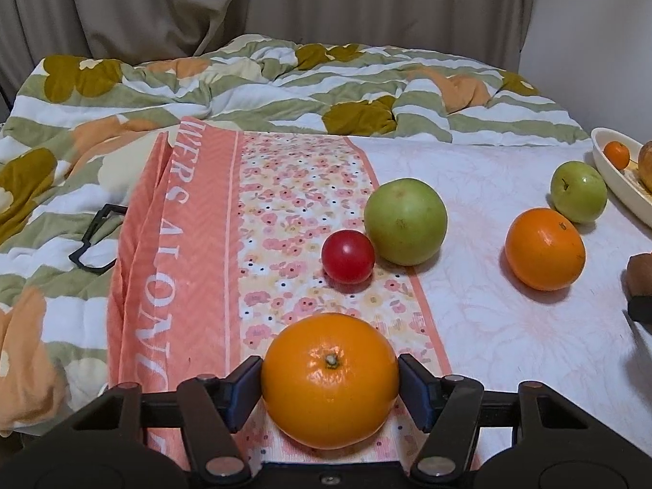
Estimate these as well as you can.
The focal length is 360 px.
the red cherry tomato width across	3.1cm
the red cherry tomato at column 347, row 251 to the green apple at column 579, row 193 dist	20.4cm
